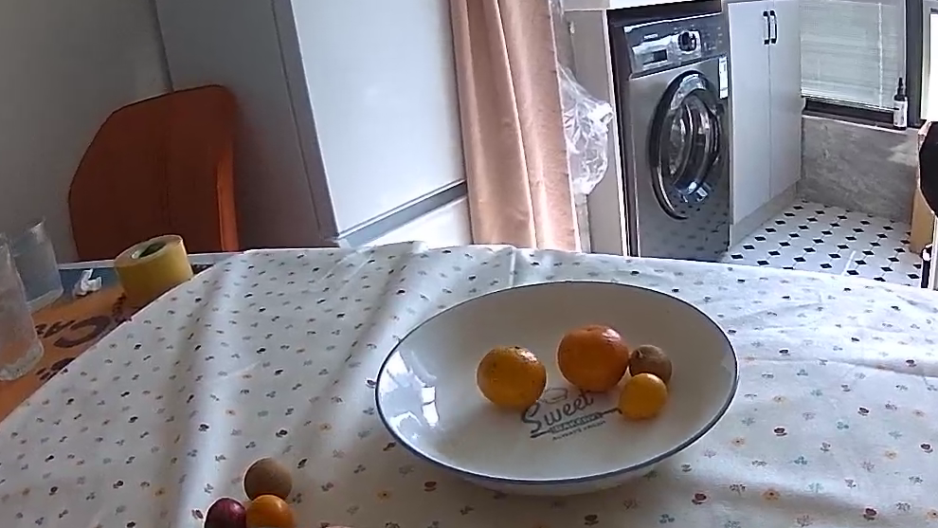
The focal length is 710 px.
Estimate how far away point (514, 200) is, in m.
1.430
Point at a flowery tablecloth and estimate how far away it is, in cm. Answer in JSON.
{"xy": [846, 404], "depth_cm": 39.4}
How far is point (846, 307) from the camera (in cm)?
50.0
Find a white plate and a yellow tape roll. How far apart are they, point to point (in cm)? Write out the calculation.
White plate: pixel (712, 357), depth ~ 40.2 cm
Yellow tape roll: pixel (153, 267), depth ~ 66.2 cm
Difference in the image plane ~ 49.3 cm
Depth difference = 66.2 - 40.2 = 26.0 cm
Straight-line distance = sqrt(difference in the image plane**2 + depth difference**2) = sqrt(49.3**2 + 26.0**2) = 55.7 cm
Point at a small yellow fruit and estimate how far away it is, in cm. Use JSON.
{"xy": [643, 395], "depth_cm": 39.7}
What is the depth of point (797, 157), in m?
2.624
